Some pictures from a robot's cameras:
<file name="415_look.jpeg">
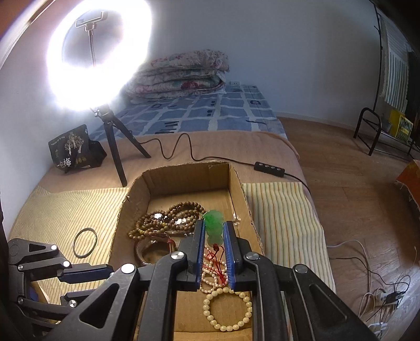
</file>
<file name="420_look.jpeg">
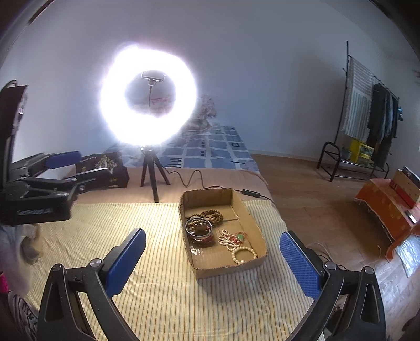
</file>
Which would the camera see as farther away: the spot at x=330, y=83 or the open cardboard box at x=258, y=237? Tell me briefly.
the spot at x=330, y=83
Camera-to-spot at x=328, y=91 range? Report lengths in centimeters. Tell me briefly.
Estimated at 137.5 centimeters.
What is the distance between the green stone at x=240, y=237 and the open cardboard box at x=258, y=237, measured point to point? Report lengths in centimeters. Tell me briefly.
It comes to 6.2 centimeters.
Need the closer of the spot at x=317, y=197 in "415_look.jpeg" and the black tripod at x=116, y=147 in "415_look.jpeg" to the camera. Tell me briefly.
Going with the black tripod at x=116, y=147 in "415_look.jpeg".
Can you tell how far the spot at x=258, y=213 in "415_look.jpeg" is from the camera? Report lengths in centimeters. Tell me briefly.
That's 26.5 centimeters.
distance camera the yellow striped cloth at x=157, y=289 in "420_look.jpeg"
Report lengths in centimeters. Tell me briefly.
28.2 centimeters, roughly.
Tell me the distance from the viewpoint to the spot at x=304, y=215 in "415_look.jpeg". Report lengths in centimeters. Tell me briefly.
25.0 centimeters or so.
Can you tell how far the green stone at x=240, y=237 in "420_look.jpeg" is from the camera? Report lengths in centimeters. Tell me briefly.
41.5 centimeters, roughly.
